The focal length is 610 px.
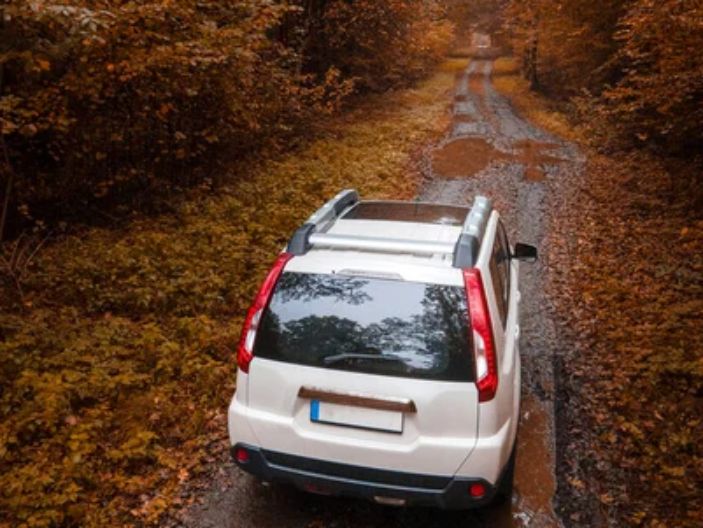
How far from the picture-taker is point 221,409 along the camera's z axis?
18.7 feet

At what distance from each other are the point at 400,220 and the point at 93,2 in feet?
16.0

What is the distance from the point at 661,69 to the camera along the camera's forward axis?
1243 cm

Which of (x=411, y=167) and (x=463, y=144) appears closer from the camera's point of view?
(x=411, y=167)

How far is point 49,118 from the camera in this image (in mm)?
6931

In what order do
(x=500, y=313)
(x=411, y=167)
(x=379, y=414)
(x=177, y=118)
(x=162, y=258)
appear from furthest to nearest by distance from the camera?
(x=411, y=167) → (x=177, y=118) → (x=162, y=258) → (x=500, y=313) → (x=379, y=414)

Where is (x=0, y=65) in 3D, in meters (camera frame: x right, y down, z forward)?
(-3.70, -2.09, 6.06)

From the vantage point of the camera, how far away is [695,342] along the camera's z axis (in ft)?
22.3

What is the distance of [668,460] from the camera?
520 centimetres

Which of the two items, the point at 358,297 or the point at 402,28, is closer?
the point at 358,297

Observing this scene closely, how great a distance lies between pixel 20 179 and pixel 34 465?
5.48 meters

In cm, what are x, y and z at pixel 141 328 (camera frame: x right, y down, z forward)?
(-239, 73, 678)

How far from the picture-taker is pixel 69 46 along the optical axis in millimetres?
6506

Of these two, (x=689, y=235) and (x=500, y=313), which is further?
(x=689, y=235)

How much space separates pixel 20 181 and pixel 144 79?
2371 millimetres

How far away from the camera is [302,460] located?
13.0 feet

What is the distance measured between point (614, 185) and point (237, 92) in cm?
823

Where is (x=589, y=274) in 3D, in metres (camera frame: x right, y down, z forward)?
(3.42, 0.14, 9.07)

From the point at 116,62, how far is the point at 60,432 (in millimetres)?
4779

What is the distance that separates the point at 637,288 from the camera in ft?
27.3

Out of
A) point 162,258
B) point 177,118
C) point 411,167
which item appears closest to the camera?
point 162,258

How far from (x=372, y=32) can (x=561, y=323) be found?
51.2ft

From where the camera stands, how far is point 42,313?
22.1ft
